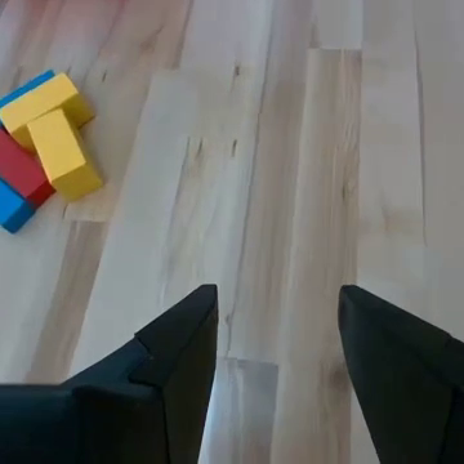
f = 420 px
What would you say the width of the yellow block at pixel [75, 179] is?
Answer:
31 mm
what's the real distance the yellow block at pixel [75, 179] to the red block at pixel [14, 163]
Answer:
59 mm
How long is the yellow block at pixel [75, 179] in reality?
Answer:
69 mm
